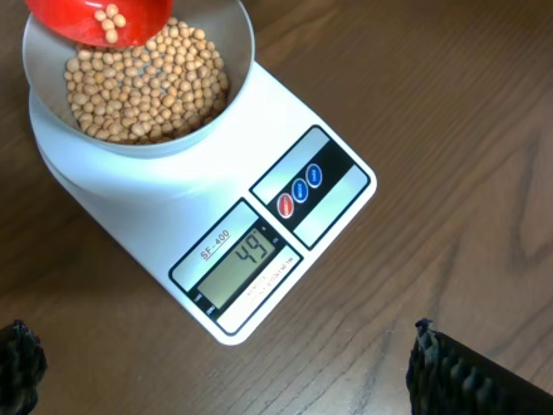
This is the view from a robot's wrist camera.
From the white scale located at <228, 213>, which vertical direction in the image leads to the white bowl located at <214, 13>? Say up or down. up
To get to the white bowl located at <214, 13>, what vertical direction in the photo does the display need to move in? up
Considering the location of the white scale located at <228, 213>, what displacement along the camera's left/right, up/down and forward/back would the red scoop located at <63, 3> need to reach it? right 7.7 centimetres, then down 9.9 centimetres, then forward 6.7 centimetres
